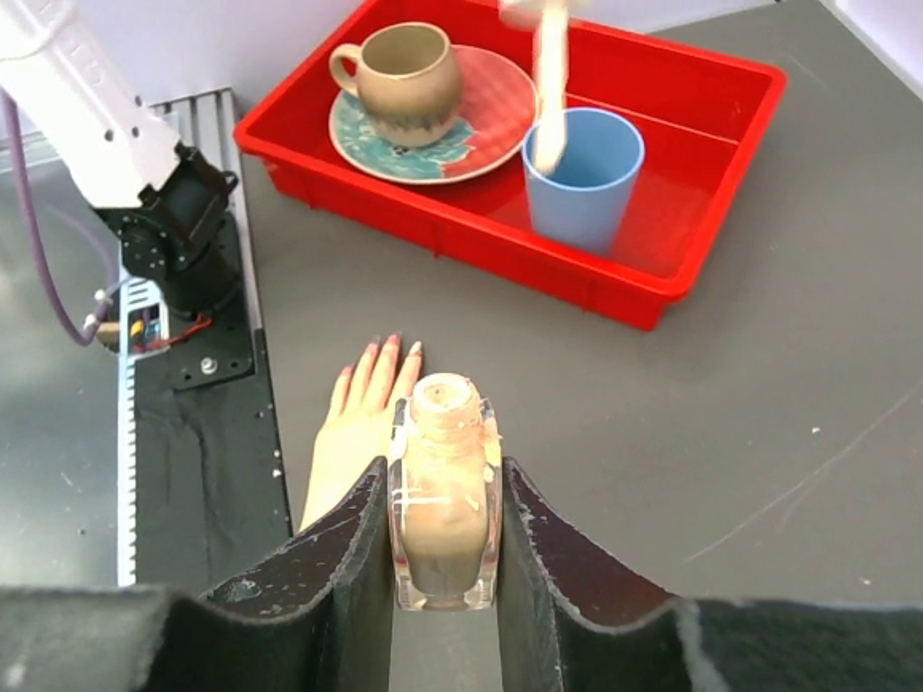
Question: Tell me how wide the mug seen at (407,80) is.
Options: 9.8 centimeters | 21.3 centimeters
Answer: 9.8 centimeters

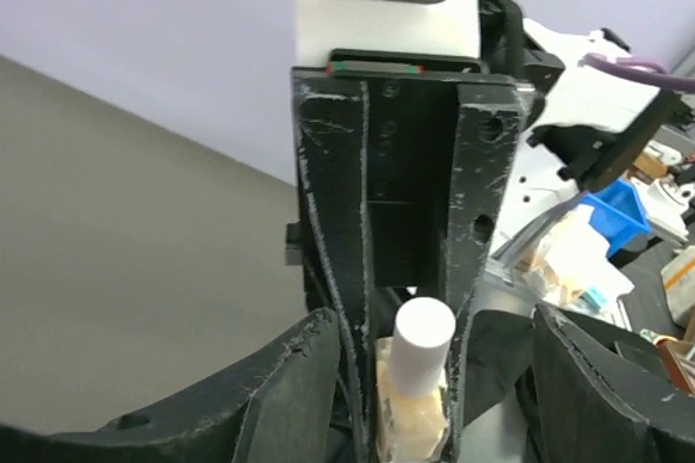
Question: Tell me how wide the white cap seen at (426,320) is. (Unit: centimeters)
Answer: 1.4 centimeters

